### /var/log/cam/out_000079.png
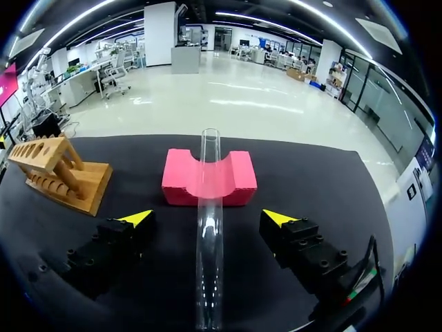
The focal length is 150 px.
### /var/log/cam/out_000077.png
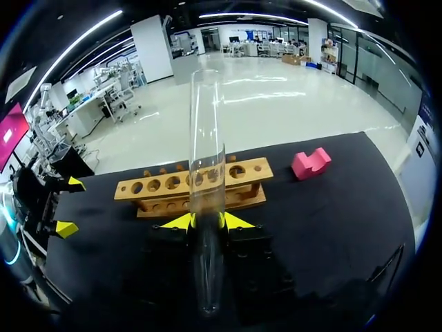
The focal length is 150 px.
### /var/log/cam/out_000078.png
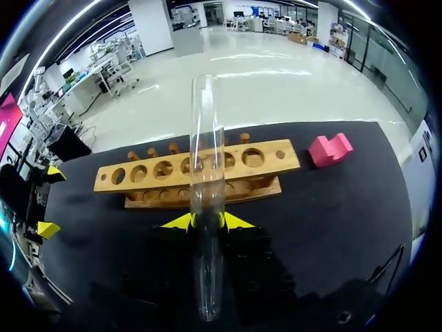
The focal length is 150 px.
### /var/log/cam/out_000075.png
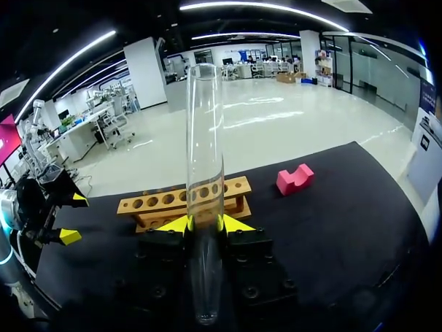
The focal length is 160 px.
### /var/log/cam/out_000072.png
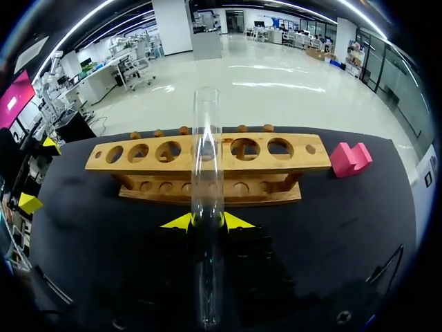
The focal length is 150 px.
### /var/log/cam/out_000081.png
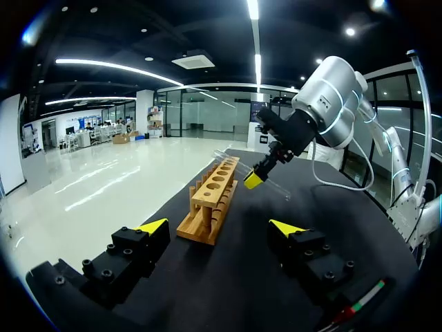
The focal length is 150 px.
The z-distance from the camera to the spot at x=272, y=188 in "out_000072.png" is sixteen centimetres.
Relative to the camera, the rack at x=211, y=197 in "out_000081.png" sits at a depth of twenty-one centimetres.
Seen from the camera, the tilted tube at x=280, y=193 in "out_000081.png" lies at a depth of forty centimetres.
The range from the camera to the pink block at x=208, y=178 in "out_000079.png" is thirteen centimetres.
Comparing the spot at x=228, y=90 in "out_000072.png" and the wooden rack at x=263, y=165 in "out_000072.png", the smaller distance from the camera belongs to the wooden rack at x=263, y=165 in "out_000072.png".
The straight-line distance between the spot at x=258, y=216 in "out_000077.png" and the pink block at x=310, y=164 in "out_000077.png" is fourteen centimetres.
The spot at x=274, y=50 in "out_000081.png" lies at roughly two hundred thirty-two centimetres from the camera.
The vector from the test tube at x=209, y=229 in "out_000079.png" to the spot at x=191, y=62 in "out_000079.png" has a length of three hundred seventy centimetres.
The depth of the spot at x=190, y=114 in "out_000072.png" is one hundred sixty-one centimetres.
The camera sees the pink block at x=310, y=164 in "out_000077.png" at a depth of twenty-three centimetres.
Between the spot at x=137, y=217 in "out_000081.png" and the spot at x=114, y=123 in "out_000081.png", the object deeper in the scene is the spot at x=114, y=123 in "out_000081.png".
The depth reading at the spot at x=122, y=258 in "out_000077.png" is nineteen centimetres.
